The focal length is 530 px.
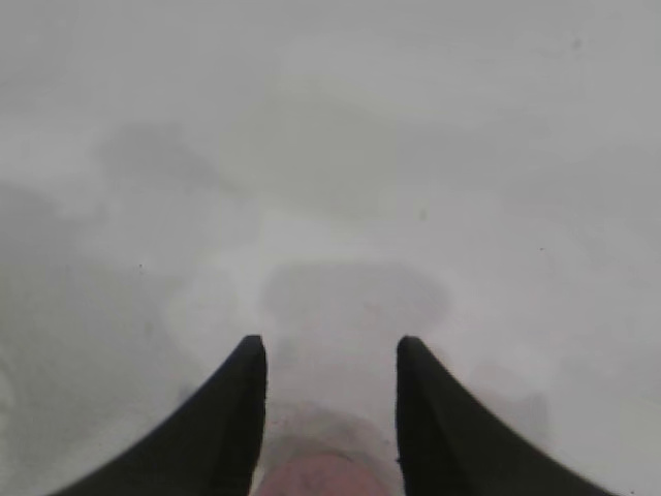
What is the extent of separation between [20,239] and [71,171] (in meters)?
0.045

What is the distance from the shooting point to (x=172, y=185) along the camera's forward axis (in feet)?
0.943

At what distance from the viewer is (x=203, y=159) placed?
0.951 ft

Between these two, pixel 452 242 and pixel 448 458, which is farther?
pixel 452 242

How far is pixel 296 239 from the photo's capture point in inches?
10.94

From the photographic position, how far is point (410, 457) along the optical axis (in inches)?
4.14

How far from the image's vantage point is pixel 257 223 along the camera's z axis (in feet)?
0.921

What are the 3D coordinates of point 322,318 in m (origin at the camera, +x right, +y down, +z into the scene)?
(-0.006, 0.042, 0.269)

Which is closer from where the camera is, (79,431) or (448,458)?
(448,458)

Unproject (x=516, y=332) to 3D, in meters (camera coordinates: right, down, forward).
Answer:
(0.090, 0.047, 0.263)

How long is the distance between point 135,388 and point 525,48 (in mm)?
274

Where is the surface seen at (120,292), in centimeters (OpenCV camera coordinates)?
(-11.1, 2.9, 27.6)

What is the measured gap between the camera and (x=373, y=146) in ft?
0.941

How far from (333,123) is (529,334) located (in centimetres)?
14.9

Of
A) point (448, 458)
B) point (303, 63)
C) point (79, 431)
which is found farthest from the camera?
point (303, 63)

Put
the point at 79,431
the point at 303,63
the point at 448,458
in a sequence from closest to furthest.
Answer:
the point at 448,458 → the point at 79,431 → the point at 303,63

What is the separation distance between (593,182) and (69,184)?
27.8 centimetres

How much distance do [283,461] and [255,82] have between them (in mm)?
200

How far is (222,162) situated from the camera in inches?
11.37

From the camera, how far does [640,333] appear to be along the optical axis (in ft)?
0.852

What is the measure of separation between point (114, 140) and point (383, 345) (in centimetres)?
18.4

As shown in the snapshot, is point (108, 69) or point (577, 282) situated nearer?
point (577, 282)

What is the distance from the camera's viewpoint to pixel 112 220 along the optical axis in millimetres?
285
